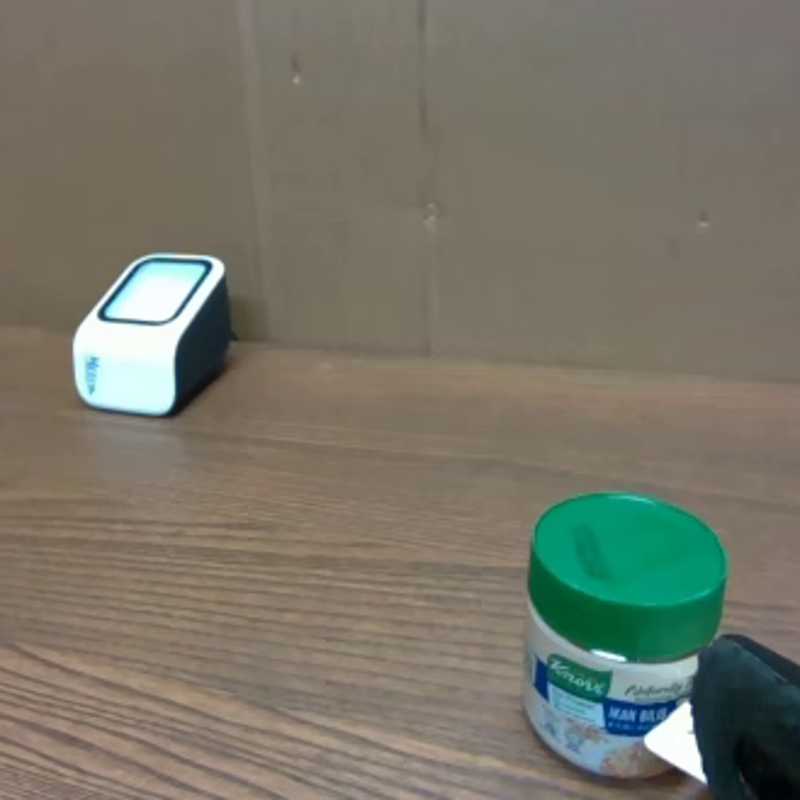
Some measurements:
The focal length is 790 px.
Report the distance the jar at x=626, y=579 lies ahead of the fingertips along the gripper's heading. (in mm) Digits only. 140
How much left-right adjustment before the fingers are lined up with the jar at x=626, y=579, in mm? Digits only. Positive means right. +101
